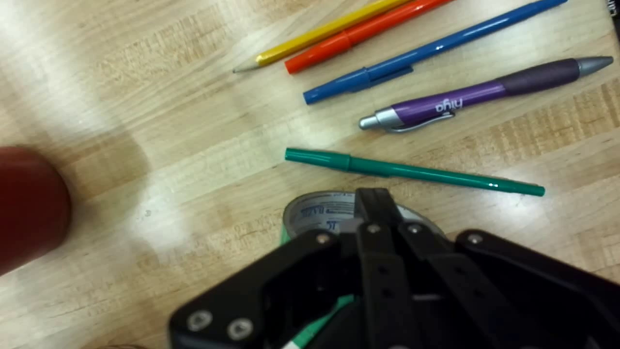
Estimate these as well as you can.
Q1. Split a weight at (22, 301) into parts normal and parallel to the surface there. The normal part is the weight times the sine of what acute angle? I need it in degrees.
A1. 90

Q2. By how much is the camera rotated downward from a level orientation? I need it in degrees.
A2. 80

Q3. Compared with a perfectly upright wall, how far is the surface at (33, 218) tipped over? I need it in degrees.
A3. 3

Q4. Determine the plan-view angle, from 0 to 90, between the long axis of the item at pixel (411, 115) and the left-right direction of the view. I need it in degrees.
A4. 15

